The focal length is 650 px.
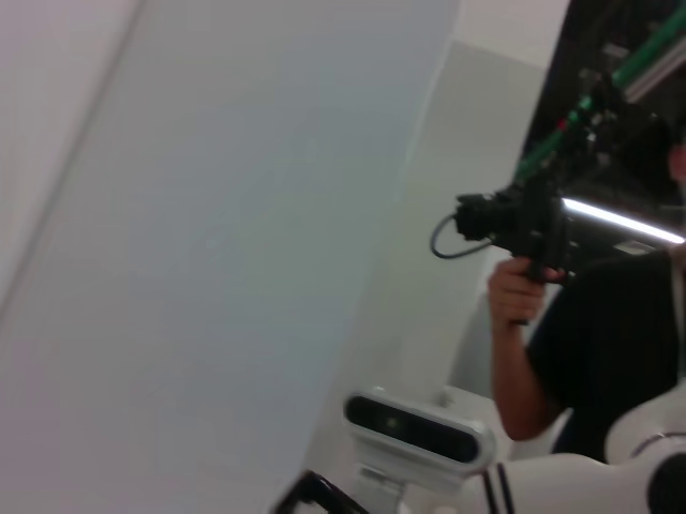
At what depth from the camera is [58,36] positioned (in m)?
0.658

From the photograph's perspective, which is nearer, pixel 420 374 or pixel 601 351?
pixel 601 351

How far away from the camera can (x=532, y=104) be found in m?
1.704

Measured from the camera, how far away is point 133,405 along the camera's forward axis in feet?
2.361

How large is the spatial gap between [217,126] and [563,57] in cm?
398.6

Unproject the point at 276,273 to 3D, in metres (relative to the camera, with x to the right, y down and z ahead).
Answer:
(-0.069, 0.016, 0.753)

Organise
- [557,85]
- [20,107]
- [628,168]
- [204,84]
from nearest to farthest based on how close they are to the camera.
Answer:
[20,107] < [204,84] < [628,168] < [557,85]

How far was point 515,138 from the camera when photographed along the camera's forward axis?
66.01 inches

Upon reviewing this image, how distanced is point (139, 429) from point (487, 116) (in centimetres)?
126.4

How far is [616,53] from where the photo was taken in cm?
402.5

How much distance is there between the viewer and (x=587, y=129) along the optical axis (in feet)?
3.729

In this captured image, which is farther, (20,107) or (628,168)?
(628,168)

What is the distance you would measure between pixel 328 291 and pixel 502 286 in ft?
0.809

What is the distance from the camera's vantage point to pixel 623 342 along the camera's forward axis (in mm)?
879

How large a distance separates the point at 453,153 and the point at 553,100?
121.95 inches

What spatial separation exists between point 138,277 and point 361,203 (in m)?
0.270

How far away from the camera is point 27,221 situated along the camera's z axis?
719mm

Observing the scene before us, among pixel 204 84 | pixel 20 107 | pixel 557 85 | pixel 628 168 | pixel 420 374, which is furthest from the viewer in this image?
pixel 557 85

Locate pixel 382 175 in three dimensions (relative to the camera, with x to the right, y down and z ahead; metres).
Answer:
(0.055, -0.102, 0.782)

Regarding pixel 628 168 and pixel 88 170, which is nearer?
pixel 88 170

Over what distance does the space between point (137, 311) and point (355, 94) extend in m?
0.364

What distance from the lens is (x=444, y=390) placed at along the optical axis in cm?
153.2

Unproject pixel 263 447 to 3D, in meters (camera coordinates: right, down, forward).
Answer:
(-0.080, 0.206, 0.719)
